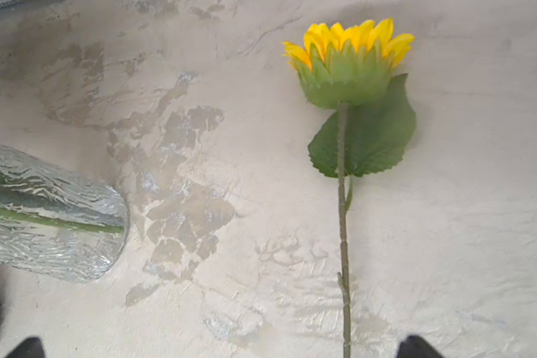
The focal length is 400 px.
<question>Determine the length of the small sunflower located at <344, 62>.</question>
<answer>2.9in</answer>
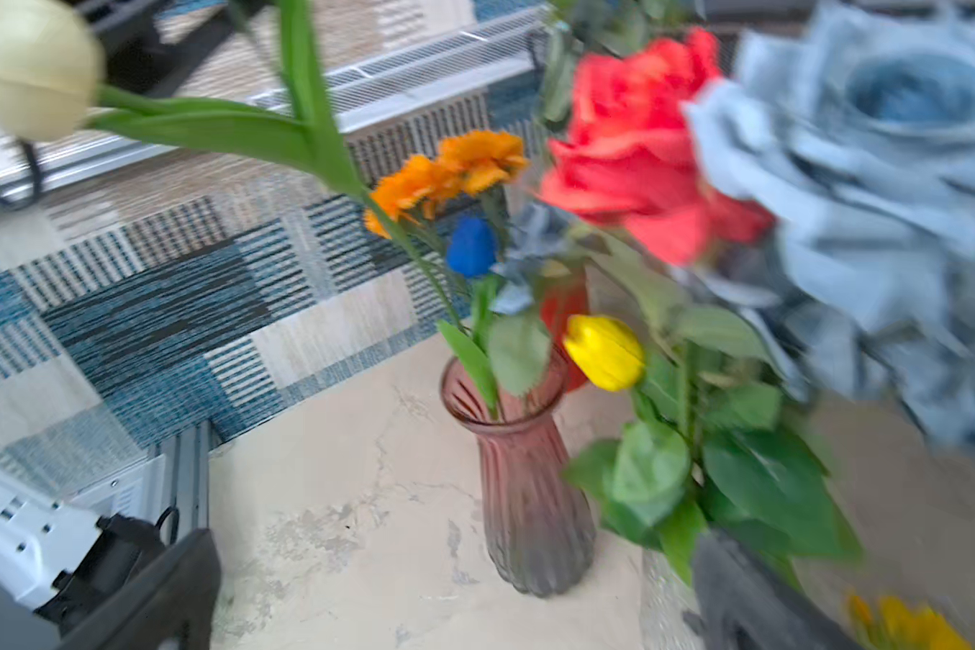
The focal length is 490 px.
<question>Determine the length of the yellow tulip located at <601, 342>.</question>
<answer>1.9in</answer>
